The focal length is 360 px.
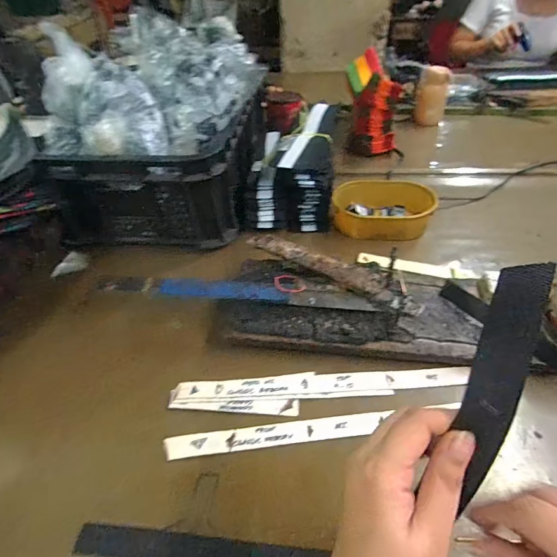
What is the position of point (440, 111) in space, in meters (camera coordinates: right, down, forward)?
(0.473, -0.486, 1.057)

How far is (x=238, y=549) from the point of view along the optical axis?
0.353 meters

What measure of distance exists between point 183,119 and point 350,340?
46.5cm

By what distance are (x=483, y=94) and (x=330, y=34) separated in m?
0.674

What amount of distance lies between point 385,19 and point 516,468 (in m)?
1.572

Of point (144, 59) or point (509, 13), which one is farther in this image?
point (509, 13)

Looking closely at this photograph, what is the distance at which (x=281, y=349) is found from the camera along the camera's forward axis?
0.496 m

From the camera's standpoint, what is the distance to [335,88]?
1.573 metres

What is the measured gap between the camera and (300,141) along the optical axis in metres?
0.721

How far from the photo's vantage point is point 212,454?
0.424 metres

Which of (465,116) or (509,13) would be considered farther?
(509,13)

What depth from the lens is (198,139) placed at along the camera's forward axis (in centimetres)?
64.6

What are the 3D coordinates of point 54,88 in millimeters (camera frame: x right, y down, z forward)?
(-392, -333, 635)

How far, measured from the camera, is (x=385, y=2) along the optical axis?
1358 millimetres

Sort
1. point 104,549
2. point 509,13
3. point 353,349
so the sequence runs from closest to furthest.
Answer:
point 104,549
point 353,349
point 509,13

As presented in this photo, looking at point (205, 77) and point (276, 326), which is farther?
point (205, 77)

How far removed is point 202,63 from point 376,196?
1.339ft

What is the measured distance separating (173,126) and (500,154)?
97.9 centimetres

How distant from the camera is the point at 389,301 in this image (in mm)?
474

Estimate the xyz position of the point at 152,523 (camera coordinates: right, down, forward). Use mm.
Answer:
(-132, 256, 380)

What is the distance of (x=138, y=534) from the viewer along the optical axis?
1.217 feet

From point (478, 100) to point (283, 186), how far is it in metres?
0.789

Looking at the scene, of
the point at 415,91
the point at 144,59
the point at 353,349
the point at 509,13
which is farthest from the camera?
the point at 509,13
